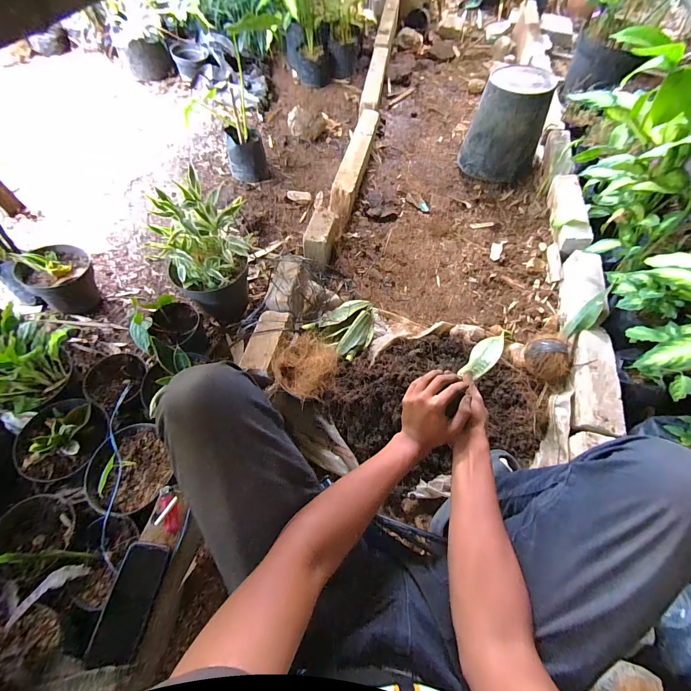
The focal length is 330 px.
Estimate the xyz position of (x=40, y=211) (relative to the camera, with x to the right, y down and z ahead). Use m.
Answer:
(-1.178, -0.518, 1.289)

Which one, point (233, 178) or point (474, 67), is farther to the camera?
point (474, 67)

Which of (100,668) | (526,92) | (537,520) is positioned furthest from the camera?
(526,92)

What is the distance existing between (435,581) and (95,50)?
2.91 metres

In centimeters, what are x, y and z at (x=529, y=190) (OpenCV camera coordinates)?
(79.9, -67.0, 144.6)

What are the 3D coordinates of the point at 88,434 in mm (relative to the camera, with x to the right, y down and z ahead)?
(-574, 199, 745)

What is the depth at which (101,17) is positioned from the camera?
5.700ft

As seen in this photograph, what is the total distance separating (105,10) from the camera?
1682 mm

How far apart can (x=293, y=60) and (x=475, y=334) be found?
200.3 centimetres

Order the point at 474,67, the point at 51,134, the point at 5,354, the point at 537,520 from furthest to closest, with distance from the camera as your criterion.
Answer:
the point at 474,67
the point at 51,134
the point at 5,354
the point at 537,520

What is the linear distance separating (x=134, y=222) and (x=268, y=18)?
4.203 feet

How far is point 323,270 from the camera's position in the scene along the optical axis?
113.9 cm

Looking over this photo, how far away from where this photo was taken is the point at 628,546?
0.34 meters

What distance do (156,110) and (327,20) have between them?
101.6 cm

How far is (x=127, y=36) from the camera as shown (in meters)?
1.65

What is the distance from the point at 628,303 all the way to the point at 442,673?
0.92 metres

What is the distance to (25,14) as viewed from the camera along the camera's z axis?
409 mm

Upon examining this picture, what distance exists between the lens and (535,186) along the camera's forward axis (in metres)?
1.45

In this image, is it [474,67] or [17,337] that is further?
[474,67]

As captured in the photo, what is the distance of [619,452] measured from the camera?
381mm

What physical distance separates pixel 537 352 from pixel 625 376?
20.8 centimetres

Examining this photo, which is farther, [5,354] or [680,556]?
[5,354]

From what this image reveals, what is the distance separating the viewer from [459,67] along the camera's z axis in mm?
2014
